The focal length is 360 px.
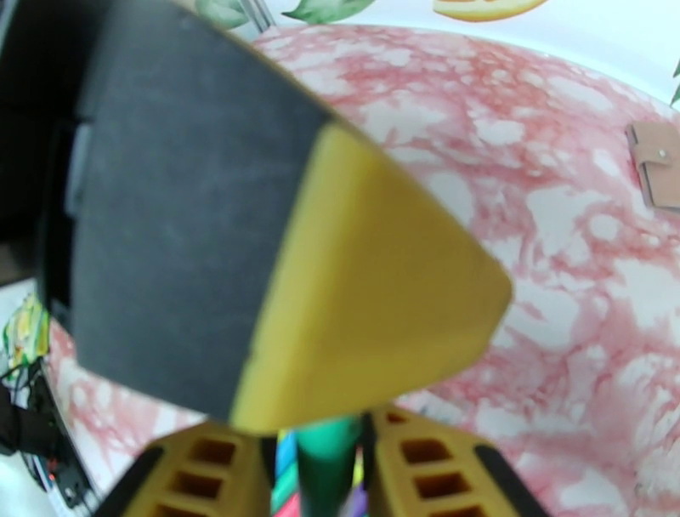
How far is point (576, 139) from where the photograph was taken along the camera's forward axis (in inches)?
10.01

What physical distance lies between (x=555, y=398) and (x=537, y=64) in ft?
1.184

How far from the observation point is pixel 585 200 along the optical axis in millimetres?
227

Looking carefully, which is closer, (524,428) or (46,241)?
(46,241)

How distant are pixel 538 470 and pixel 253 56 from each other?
0.249 metres

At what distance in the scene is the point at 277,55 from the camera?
1.672 ft

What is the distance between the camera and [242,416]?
1.32 inches

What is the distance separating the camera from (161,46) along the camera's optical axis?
2.7 centimetres

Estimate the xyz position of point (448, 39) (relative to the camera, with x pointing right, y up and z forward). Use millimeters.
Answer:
(167, 272, 386)

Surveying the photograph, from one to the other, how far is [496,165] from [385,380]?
0.953 feet

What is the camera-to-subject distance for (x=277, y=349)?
0.101 feet

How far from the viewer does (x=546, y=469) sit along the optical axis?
0.151 m

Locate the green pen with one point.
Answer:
(328,463)

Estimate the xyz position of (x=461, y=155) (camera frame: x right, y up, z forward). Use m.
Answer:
(0.124, 0.081, 0.292)

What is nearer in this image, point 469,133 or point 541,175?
point 541,175

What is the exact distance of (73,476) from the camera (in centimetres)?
24.7

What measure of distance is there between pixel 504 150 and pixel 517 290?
0.439ft

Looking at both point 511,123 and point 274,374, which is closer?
point 274,374
